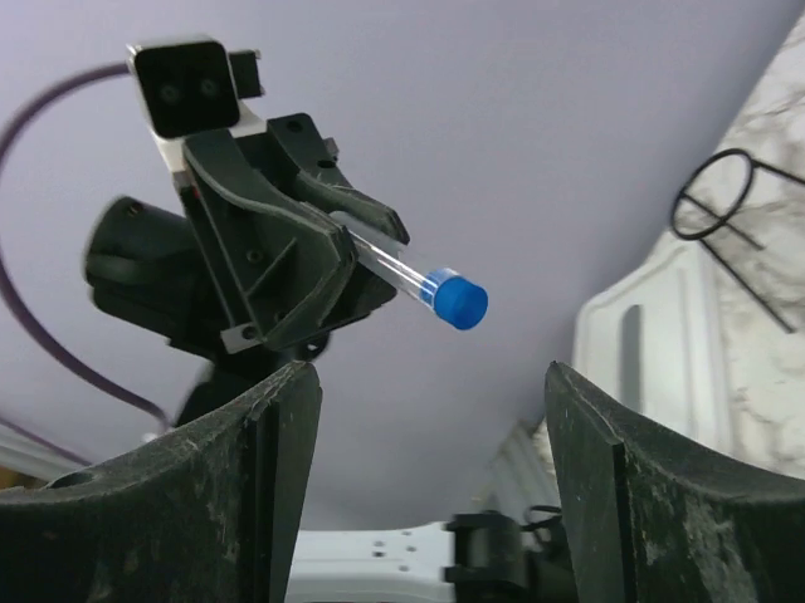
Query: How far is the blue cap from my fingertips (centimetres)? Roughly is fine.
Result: 2 cm
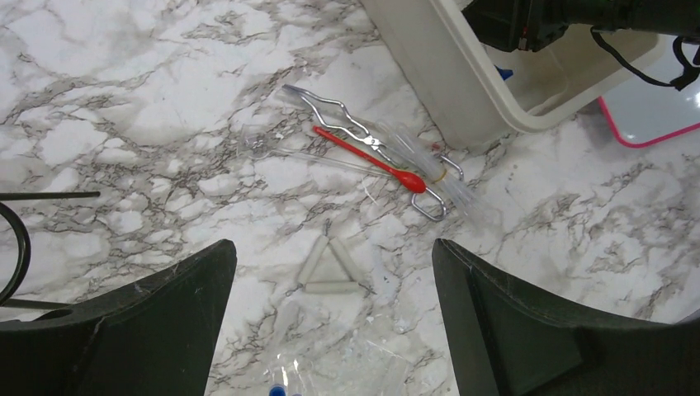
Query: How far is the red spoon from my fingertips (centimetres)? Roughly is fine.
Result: 27 cm
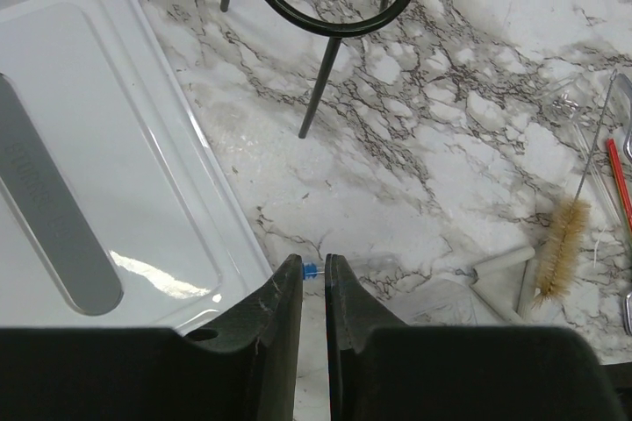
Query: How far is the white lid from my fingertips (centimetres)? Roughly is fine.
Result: 23 cm
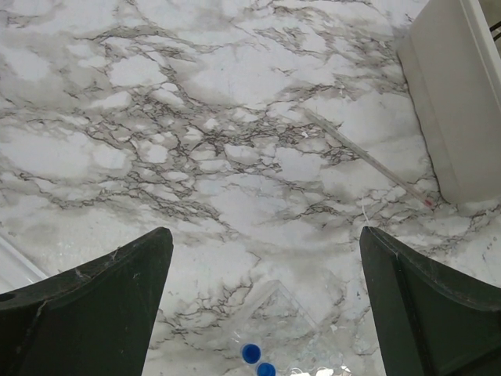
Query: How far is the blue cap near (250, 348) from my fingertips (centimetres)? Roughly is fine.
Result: 14 cm
